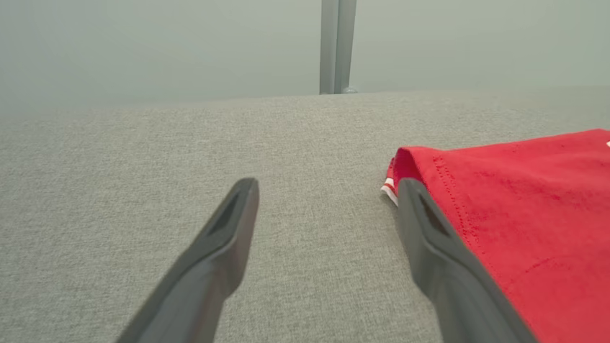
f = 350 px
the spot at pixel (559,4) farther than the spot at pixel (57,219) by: 0.49 m
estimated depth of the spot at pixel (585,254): 0.20 m
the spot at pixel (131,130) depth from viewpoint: 0.34 m
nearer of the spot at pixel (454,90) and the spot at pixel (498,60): the spot at pixel (454,90)
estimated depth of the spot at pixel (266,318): 0.18 m
